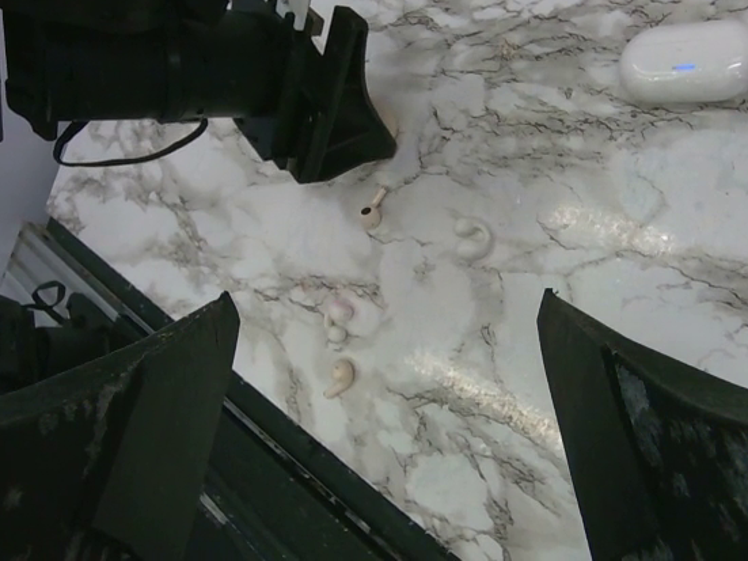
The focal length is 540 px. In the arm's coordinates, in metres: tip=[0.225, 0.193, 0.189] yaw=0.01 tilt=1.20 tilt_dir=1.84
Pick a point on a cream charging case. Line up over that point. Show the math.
Cream charging case: at (701, 61)
Going straight down, the gripper lands at: (572, 340)
Error right in the picture ≈ 0.082 m
Error up in the picture ≈ 0.128 m
Picture right, in the arm's axes = (cos(yaw), sin(yaw)) = (cos(0.01), sin(0.01)) = (1.000, 0.010)
Picture up, in the arm's axes = (-sin(yaw), cos(yaw)) = (-0.010, 1.000)
Move = error right × picture right + error up × picture up = 0.082 × (1.000, 0.010) + 0.128 × (-0.010, 1.000) = (0.081, 0.129) m
New position = tip + move = (0.225, 0.193) + (0.081, 0.129) = (0.306, 0.322) m
Distance to move = √(0.081² + 0.129²) = 0.152 m
Lined up already (within 0.02 m)? 0.152 ≥ 0.02, so no
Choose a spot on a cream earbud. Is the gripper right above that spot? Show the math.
Cream earbud: at (475, 245)
Going straight down, the gripper lands at: (572, 340)
Error right in the picture ≈ -0.054 m
Error up in the picture ≈ 0.060 m
Picture right, in the arm's axes = (cos(yaw), sin(yaw)) = (cos(0.01), sin(0.01)) = (1.000, 0.010)
Picture up, in the arm's axes = (-sin(yaw), cos(yaw)) = (-0.010, 1.000)
Move = error right × picture right + error up × picture up = -0.054 × (1.000, 0.010) + 0.060 × (-0.010, 1.000) = (-0.055, 0.059) m
New position = tip + move = (0.225, 0.193) + (-0.055, 0.059) = (0.170, 0.252) m
Distance to move = √((-0.055)² + 0.059²) = 0.081 m
Lined up (within 0.02 m)? 0.081 ≥ 0.02, so no
